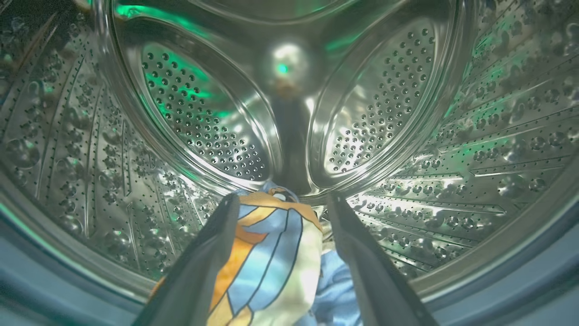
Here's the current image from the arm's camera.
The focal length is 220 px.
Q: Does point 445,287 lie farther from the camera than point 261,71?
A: no
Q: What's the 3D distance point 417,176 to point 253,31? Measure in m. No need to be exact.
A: 0.32 m
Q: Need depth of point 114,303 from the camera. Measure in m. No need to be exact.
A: 0.14 m
